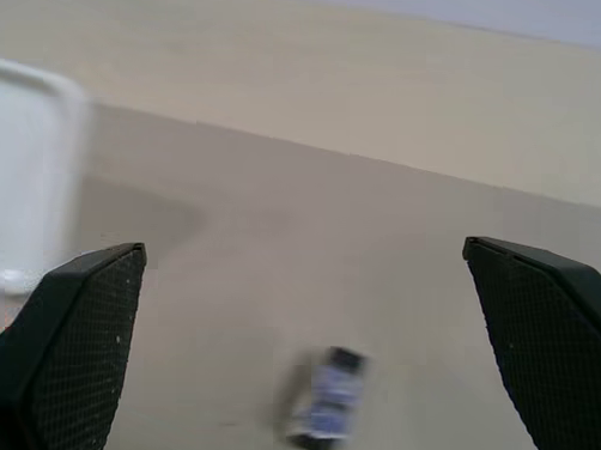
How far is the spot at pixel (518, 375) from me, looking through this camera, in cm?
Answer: 8.5 centimetres
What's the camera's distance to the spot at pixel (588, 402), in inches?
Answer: 2.7 inches
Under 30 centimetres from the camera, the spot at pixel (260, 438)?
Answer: yes
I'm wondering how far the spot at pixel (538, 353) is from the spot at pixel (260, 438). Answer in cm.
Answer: 11.2 centimetres
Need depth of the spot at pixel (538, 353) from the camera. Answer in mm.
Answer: 79 millimetres
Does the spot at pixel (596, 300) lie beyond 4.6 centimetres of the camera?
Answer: yes
